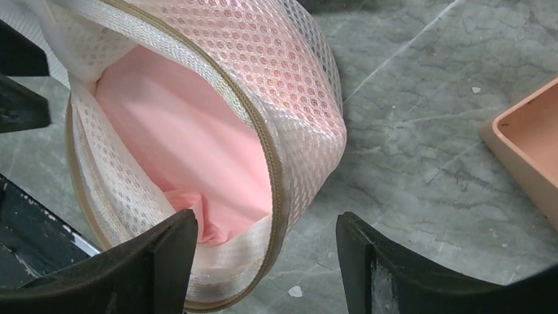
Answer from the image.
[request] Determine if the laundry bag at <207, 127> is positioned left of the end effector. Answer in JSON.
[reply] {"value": true}
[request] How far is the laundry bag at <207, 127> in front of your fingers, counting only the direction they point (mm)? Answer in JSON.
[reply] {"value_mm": 63}
